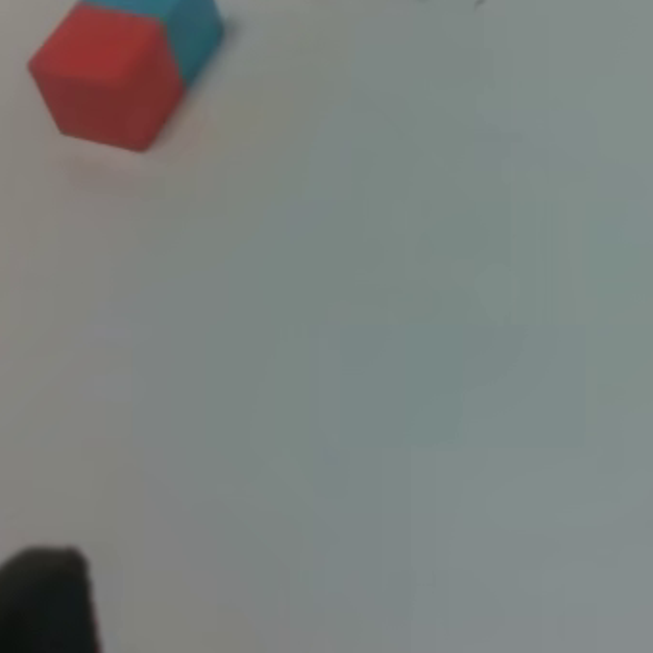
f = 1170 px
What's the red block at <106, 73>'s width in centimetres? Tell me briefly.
A grasp on the red block at <106, 73> requires a jaw opening of about 6.1 cm.
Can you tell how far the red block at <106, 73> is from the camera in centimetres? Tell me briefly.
The distance from the camera to the red block at <106, 73> is 47.4 cm.
